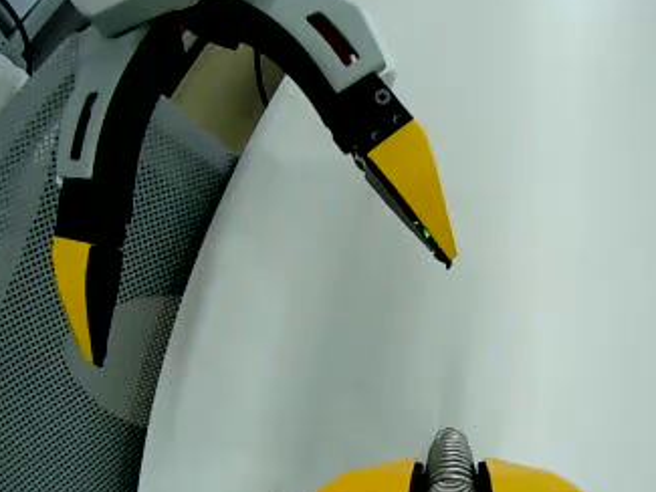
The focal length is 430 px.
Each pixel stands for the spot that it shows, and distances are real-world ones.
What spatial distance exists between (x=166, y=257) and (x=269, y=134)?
4.45 inches

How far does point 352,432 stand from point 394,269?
0.306 ft

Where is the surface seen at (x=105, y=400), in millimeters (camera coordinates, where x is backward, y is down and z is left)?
(-256, 100, 163)

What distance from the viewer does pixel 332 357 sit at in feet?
0.749

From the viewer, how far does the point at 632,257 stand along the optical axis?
200mm

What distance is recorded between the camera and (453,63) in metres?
0.291

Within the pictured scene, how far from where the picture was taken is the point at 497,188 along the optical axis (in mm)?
240

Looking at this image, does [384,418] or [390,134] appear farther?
[384,418]

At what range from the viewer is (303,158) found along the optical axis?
0.287 m

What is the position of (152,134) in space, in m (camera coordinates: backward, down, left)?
(-0.265, -0.073, 0.122)

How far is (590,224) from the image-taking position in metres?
0.215

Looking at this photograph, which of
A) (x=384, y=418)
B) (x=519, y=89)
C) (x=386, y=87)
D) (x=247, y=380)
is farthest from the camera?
(x=519, y=89)

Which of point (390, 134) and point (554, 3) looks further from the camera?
point (554, 3)

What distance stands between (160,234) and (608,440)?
303 mm

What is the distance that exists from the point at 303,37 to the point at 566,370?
19.9 cm

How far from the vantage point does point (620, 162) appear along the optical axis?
225 millimetres

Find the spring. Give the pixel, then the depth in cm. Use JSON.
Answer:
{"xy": [447, 474], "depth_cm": 10.0}

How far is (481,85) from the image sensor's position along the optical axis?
276 mm
